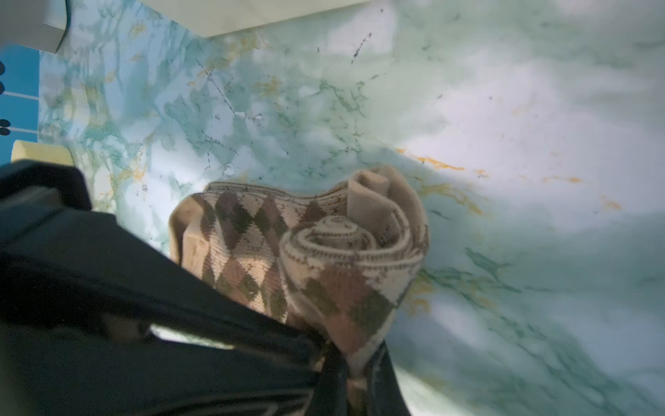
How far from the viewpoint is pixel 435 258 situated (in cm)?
10.0

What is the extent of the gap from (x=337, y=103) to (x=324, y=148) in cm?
2.2

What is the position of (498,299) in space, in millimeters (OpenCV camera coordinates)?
(57, 35, 90)

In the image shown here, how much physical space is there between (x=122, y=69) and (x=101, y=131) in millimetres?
75

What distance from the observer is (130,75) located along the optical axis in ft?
0.727

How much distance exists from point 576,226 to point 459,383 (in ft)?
0.241

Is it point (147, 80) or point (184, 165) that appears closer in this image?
point (184, 165)

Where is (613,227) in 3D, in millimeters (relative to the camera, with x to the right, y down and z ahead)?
(85, 8, 75)

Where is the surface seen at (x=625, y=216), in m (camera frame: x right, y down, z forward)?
(0.087, 0.004, 0.073)

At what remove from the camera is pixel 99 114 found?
257mm

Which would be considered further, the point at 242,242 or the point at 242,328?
the point at 242,242

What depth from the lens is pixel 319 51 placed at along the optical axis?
0.123 m

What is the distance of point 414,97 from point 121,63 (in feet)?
0.975

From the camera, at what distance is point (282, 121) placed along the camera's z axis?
0.137 meters

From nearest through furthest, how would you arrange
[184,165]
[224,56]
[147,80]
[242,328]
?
[242,328] → [224,56] → [184,165] → [147,80]

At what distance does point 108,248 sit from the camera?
6.2 centimetres

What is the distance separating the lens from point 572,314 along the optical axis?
8.0 cm

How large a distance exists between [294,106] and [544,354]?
0.501 feet

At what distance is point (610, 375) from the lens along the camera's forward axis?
76 millimetres

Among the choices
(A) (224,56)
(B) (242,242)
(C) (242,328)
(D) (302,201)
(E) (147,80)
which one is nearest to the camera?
(C) (242,328)

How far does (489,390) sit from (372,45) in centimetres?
14.8

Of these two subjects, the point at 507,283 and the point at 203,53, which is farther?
the point at 203,53

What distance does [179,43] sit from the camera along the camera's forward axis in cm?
18.2
